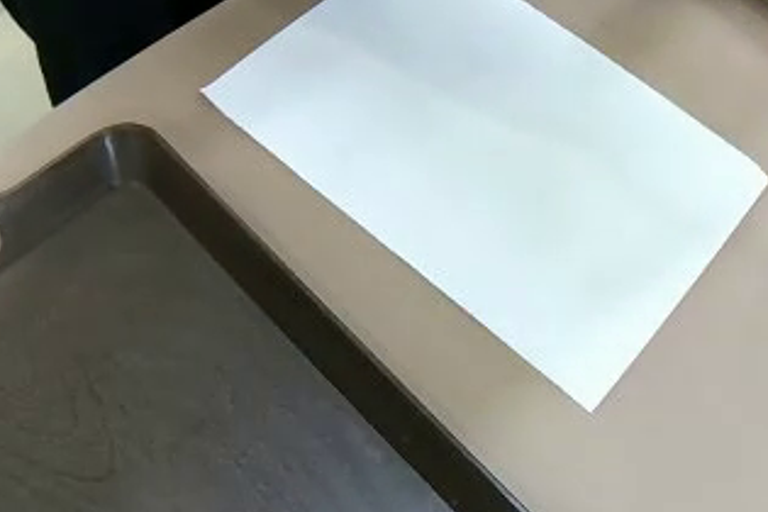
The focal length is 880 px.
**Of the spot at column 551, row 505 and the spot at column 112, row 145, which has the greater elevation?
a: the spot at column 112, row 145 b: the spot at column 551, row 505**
a

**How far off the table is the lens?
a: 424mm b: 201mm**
a

